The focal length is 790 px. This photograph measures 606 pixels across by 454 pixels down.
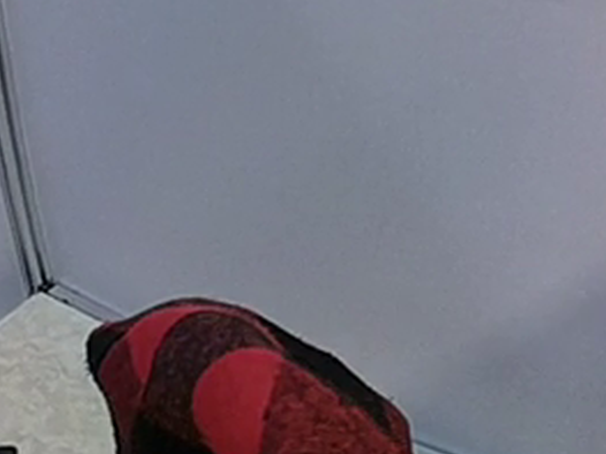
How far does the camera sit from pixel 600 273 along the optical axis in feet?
1.967

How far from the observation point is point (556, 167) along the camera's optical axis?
576 millimetres

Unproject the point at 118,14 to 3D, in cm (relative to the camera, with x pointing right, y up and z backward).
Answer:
(-18.2, 20.5, -73.9)

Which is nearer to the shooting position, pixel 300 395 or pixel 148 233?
pixel 300 395

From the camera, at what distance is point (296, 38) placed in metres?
0.644

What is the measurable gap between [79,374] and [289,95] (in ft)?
1.416

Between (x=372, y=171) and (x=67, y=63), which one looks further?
(x=67, y=63)

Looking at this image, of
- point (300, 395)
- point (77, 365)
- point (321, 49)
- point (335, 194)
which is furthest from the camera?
point (77, 365)

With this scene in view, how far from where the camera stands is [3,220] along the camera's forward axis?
0.980 metres

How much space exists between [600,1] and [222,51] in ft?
1.113

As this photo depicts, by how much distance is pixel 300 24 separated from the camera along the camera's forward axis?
0.636 m

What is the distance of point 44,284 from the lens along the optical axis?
1.034 meters

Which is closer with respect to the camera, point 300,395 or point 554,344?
point 300,395

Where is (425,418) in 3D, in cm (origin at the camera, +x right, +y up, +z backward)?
(12.2, -19.6, -78.1)

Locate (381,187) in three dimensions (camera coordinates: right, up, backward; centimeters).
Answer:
(6.7, 3.3, -67.4)

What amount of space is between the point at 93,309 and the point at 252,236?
307 mm

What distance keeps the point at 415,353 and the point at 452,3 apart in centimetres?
34.2

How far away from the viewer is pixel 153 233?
0.867m

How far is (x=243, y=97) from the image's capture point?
706mm

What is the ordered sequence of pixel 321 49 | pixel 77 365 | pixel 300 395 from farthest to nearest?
1. pixel 77 365
2. pixel 321 49
3. pixel 300 395

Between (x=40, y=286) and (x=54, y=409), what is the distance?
9.69 inches

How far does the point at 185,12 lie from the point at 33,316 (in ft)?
1.567

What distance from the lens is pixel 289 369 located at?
0.102 m
